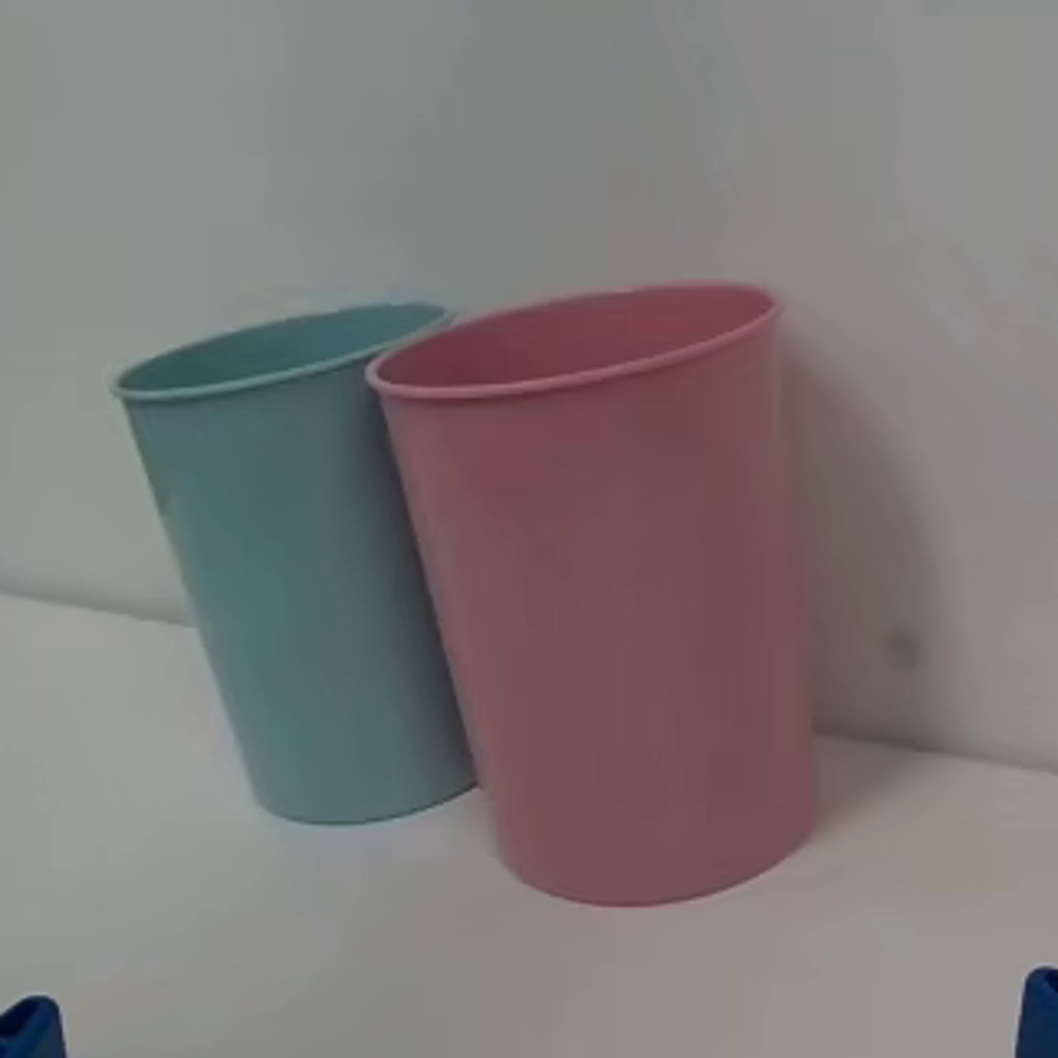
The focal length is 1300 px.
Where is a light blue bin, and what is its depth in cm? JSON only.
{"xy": [277, 491], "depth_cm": 55.7}
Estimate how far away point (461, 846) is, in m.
0.60
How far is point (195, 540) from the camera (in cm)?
58.9
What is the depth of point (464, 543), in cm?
48.5
